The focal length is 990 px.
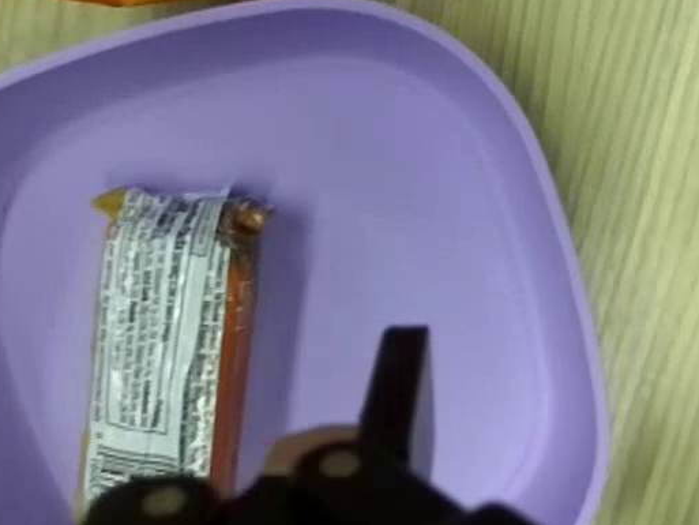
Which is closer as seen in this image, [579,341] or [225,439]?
[579,341]

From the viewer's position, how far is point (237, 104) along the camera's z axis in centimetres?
29.1

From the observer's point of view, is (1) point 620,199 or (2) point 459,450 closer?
(1) point 620,199

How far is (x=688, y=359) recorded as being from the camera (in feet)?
0.946

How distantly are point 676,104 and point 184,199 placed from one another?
14.2 cm

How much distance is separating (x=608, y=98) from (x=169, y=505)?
20.5 cm

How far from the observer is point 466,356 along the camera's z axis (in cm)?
29.7

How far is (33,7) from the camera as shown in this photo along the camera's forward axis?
11.74 inches

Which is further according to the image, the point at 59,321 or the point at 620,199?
the point at 59,321

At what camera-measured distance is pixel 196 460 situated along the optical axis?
285 millimetres

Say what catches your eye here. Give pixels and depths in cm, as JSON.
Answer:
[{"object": "wrapped snack bar", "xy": [162, 341], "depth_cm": 27.8}, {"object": "purple plate", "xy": [409, 124], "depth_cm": 28.5}]

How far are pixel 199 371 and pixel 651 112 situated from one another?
0.477ft

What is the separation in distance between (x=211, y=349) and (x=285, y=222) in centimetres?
4.4

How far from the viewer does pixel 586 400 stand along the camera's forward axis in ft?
0.891

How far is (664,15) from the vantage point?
0.270 m

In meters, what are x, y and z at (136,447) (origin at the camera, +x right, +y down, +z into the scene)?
(-0.056, 0.050, 0.285)

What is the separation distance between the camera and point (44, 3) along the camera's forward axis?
0.976 feet

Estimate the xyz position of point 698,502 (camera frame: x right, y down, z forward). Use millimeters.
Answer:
(108, 75, 297)
